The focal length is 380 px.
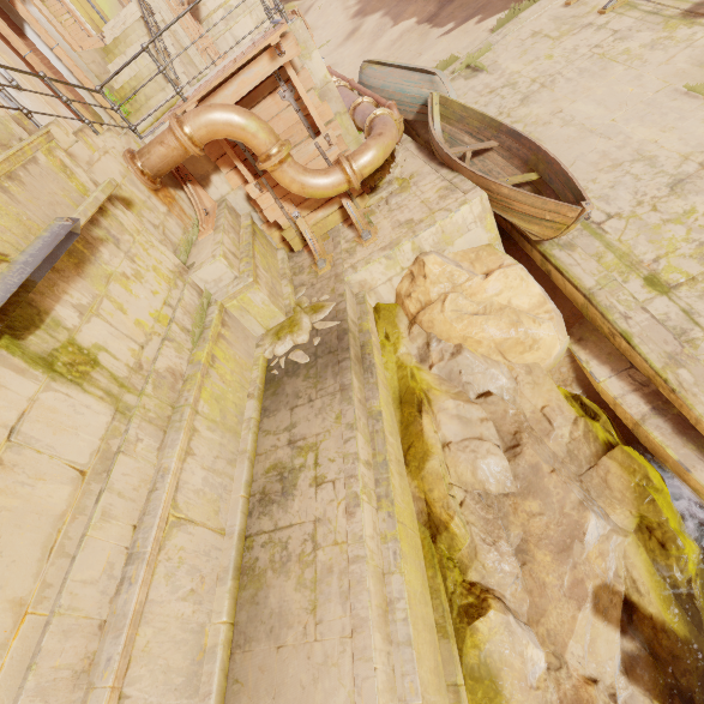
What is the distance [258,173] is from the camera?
24.8 ft

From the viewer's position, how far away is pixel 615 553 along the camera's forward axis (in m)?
4.95

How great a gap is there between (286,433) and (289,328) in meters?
1.91

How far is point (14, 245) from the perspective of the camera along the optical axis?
3.79 meters

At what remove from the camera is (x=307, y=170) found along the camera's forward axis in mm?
7008

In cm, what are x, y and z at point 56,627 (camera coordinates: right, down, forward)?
(-229, 213, 299)

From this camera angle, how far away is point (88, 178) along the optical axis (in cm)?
497

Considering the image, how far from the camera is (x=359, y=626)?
3.51 metres

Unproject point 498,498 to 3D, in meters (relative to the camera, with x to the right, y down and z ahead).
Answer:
(1.95, 1.95, 5.25)

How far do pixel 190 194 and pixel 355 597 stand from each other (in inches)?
283

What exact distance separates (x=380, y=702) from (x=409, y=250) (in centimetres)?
600

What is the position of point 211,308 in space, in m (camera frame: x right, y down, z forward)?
(-2.25, -0.70, 6.05)

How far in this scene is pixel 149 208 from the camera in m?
6.30

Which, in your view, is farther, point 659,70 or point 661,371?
point 659,70

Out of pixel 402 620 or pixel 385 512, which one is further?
pixel 385 512

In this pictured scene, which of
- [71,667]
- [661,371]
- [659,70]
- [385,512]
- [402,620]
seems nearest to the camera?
[71,667]

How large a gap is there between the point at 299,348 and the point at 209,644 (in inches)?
155

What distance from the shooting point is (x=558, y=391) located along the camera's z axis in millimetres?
6147

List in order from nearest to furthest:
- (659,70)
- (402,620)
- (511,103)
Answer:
(402,620)
(659,70)
(511,103)

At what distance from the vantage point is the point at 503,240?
802 centimetres

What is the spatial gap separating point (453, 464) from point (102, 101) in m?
13.1

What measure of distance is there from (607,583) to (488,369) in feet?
9.92
